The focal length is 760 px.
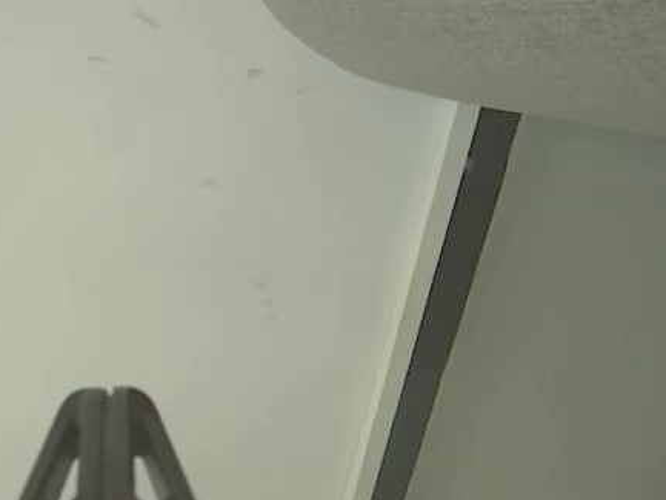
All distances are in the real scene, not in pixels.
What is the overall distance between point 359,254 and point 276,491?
26.2 centimetres

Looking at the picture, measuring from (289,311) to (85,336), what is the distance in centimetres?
19.0

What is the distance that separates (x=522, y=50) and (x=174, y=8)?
0.374m

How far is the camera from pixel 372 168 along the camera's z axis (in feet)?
2.281

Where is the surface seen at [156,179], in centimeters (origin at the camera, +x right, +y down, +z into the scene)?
(-14.3, -6.0, 62.5)

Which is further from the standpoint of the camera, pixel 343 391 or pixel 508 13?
pixel 343 391

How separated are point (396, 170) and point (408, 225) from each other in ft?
0.175

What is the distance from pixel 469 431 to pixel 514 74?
0.516m

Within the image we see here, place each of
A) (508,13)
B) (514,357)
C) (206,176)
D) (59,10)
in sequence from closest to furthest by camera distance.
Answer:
1. (508,13)
2. (59,10)
3. (206,176)
4. (514,357)

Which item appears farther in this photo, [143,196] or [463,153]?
[463,153]

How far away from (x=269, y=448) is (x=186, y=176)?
0.958 feet

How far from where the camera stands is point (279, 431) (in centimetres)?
74.9

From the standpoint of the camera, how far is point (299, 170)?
670 mm

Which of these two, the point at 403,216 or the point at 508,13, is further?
the point at 403,216

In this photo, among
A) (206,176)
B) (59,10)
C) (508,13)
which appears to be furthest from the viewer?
(206,176)

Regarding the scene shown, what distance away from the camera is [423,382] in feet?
2.571

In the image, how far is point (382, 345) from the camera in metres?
0.761

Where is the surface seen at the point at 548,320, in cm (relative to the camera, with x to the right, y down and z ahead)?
(17.6, 6.2, 69.3)

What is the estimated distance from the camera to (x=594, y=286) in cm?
65.3

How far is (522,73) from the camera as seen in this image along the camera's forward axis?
30.9 centimetres

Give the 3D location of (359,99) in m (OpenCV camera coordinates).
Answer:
(0.017, -0.121, 0.671)

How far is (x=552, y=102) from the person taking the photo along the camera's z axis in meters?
0.331

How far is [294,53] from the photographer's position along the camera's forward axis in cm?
63.8
